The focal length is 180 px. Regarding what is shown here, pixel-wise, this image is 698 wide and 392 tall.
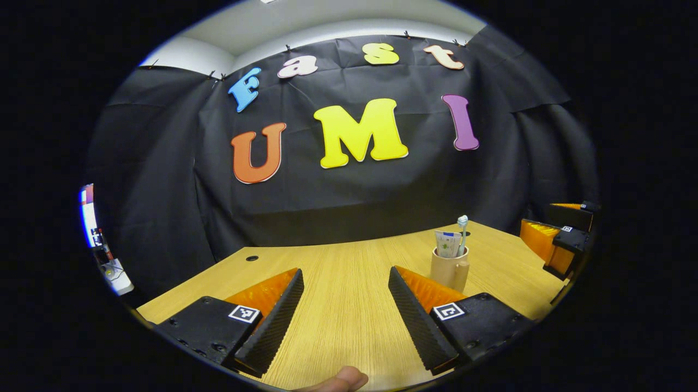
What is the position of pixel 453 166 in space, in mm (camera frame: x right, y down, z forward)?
(419, -146, 585)

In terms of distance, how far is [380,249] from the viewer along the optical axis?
0.541 metres

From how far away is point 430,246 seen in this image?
48.3 cm

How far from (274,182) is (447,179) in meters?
0.672

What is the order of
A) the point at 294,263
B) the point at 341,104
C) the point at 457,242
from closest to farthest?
the point at 457,242 → the point at 294,263 → the point at 341,104

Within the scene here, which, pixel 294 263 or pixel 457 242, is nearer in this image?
pixel 457 242

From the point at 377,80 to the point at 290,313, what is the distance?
2.779 ft

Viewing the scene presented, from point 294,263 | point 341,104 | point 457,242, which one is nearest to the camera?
point 457,242

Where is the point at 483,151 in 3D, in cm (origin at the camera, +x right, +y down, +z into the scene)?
(60.6, -24.3, 56.7)

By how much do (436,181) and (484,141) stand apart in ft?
1.177

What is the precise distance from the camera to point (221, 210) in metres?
0.655

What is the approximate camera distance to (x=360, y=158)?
0.604 meters

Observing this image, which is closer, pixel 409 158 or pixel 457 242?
pixel 457 242

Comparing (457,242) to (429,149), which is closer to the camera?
(457,242)

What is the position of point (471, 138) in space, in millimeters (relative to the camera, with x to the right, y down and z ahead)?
(532, -296, 562)

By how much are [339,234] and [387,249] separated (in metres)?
0.191

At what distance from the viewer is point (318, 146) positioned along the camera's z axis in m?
0.618

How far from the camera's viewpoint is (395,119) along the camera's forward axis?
587 millimetres

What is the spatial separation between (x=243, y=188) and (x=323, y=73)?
683 mm

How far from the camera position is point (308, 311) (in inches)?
10.59

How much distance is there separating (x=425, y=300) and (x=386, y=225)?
0.542 m

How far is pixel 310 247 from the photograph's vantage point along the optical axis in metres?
0.630

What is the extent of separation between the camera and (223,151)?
2.051 ft
